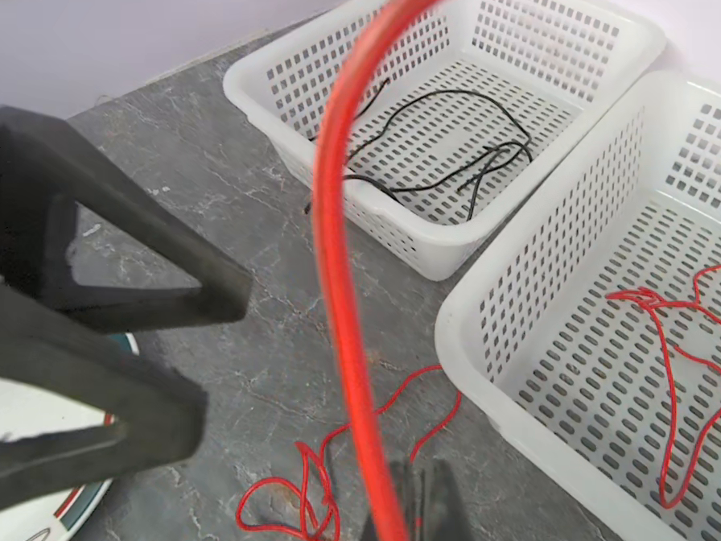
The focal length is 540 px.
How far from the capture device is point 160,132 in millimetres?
573

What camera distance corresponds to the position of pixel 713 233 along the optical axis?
451 millimetres

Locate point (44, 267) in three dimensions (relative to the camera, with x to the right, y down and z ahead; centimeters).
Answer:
(-9.4, -0.2, 17.6)

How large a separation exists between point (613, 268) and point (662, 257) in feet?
0.150

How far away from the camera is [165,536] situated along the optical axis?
36.1 cm

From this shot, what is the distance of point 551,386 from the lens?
386 mm

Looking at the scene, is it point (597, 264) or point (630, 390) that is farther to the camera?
point (597, 264)

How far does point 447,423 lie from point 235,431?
142mm

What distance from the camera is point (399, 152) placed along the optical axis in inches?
20.82

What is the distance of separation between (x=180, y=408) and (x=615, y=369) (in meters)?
0.348

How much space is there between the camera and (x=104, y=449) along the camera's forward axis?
0.126 m

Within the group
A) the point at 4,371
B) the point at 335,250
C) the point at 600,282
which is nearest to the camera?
the point at 335,250

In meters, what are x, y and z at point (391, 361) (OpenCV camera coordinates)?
(0.026, 0.059, 0.412)

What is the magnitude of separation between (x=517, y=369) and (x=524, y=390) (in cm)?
1.4

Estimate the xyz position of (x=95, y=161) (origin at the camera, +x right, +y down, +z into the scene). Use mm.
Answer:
(-79, -32, 168)

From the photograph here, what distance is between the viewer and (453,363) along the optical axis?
0.955 feet

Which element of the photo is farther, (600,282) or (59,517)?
(600,282)

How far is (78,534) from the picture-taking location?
0.365 m

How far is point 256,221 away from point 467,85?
0.278m

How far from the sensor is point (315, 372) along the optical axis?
41.2cm

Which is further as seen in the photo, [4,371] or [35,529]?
[35,529]

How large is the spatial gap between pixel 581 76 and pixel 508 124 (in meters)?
0.093

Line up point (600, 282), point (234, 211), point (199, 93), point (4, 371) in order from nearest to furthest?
point (4, 371) → point (600, 282) → point (234, 211) → point (199, 93)
